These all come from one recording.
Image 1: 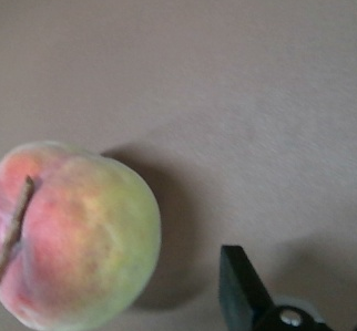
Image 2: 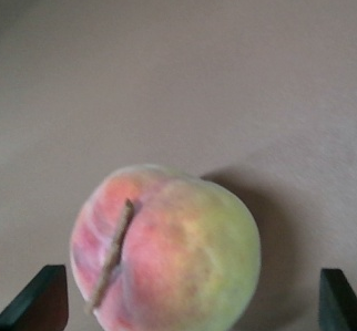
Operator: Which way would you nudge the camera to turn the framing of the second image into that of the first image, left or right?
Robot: right
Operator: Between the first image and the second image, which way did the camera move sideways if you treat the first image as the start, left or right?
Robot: left
